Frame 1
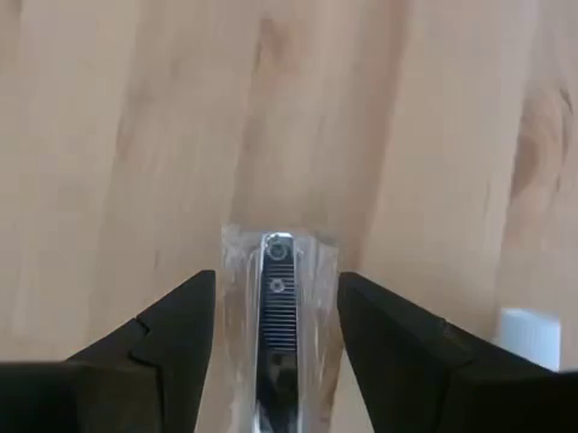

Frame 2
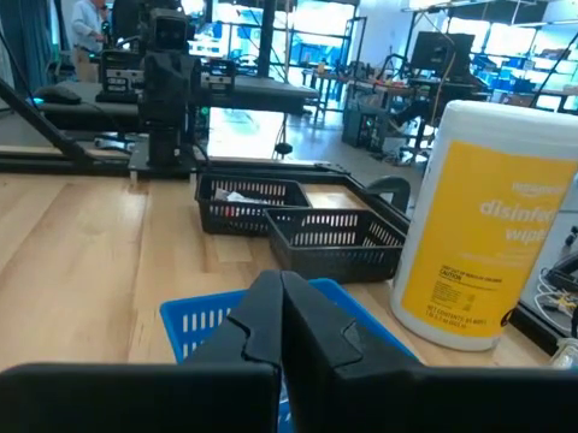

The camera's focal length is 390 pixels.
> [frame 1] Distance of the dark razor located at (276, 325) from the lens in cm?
12.7
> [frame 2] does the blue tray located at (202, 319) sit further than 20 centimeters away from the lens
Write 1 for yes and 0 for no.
1
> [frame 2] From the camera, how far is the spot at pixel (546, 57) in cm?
443.9
